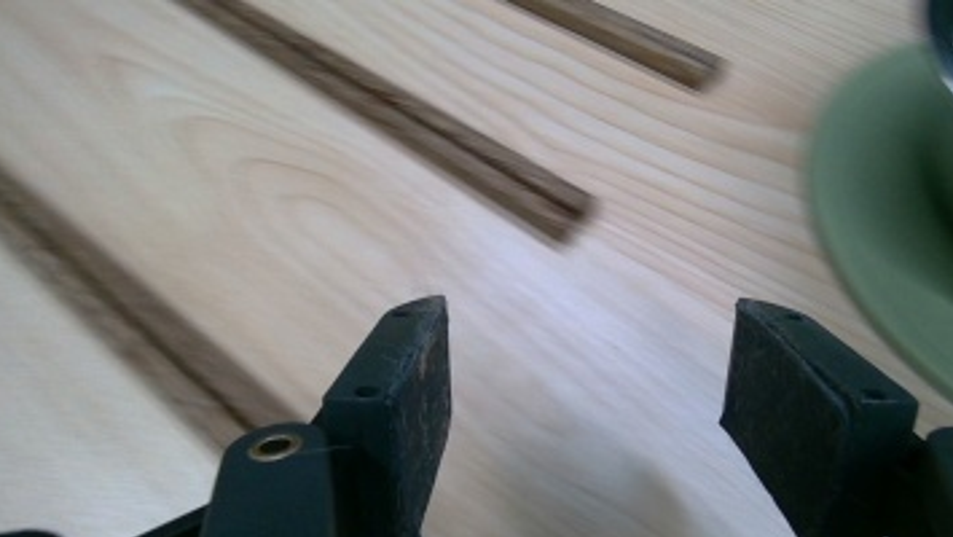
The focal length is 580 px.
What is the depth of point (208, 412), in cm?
13.3
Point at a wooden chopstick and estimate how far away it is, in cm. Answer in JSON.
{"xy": [642, 44], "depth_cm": 19.6}
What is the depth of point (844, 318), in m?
0.146
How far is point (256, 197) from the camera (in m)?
0.165
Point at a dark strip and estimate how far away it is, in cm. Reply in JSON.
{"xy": [197, 377], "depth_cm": 13.8}
